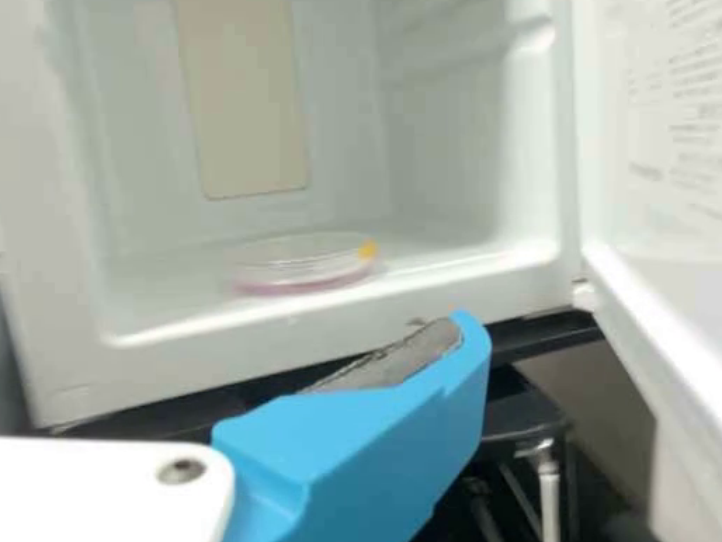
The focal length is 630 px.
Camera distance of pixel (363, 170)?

approx. 61.6 centimeters

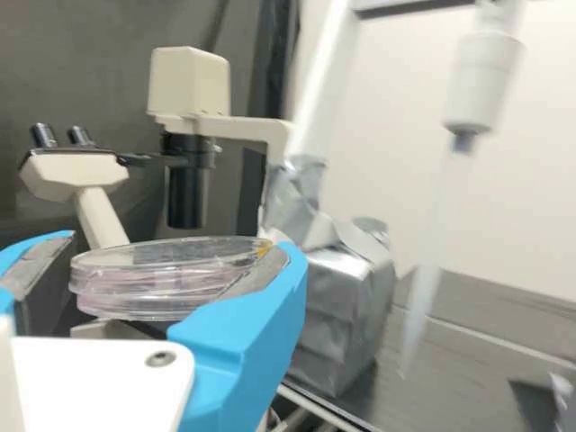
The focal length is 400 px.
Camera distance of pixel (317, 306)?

approx. 33.8 centimeters

